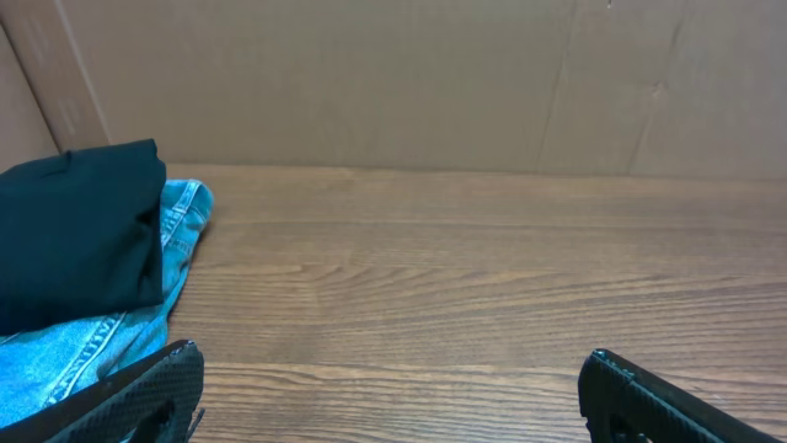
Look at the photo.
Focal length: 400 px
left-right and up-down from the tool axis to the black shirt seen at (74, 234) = 23.6 cm to the left and 6.4 cm down.
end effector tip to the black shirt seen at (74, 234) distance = 30.7 cm.
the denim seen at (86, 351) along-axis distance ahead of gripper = 12.4 cm.
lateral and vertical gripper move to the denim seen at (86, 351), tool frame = 20.1 cm to the left and 11.7 cm down.
